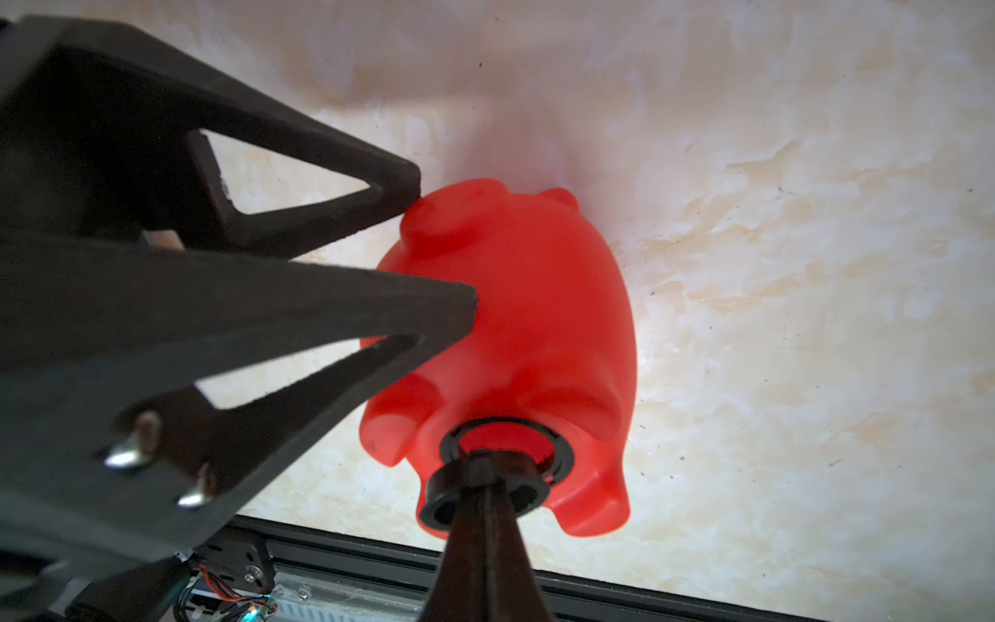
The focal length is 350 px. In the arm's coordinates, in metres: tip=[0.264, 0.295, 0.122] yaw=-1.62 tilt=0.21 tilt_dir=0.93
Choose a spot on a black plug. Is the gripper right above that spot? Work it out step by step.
Black plug: pixel (442, 492)
Spot straight below the gripper: (522, 323)
Offset right in the image ≈ -0.009 m
Offset up in the image ≈ 0.010 m, ignoring height (the point only appears below the landing spot because of the viewpoint)
Image right, in the arm's axes = (cos(yaw), sin(yaw)) = (cos(-1.62), sin(-1.62)) = (-0.049, -0.999)
Image up, in the arm's axes = (-sin(yaw), cos(yaw)) = (0.999, -0.049)
Move = offset right × image right + offset up × image up = -0.009 × (-0.049, -0.999) + 0.010 × (0.999, -0.049) = (0.010, 0.009) m
Goal = tip + move = (0.264, 0.295) + (0.010, 0.009) = (0.274, 0.304) m
Distance to move = √(0.010² + 0.009²) = 0.013 m
Lined up (within 0.02 m)? 0.013 < 0.02, so yes
